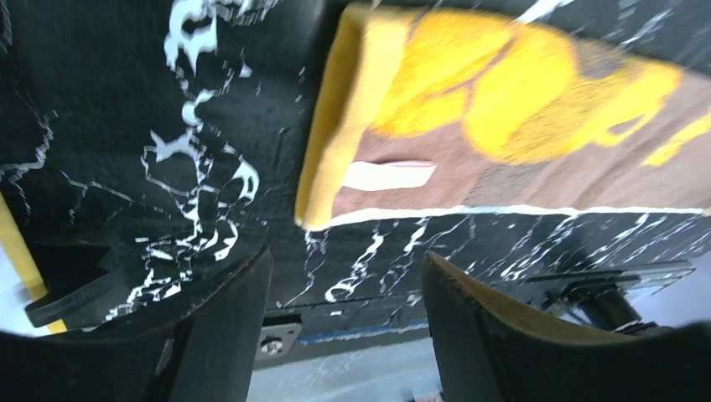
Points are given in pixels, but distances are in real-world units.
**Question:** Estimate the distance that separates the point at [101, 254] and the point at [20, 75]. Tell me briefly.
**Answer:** That's roughly 3.4 in.

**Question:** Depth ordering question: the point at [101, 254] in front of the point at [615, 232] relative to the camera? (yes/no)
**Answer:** Yes

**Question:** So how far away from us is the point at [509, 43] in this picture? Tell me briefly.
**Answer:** Looks like 6.1 in.

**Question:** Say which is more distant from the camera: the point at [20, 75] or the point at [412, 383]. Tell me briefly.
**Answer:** The point at [412, 383], I'd say.

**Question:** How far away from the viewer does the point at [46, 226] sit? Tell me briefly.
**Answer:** The depth is 6.4 in.

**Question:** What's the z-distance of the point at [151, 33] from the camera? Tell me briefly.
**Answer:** Estimated at 4.7 in.

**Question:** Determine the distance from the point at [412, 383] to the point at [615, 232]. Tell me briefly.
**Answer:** They're about 18.6 in apart.

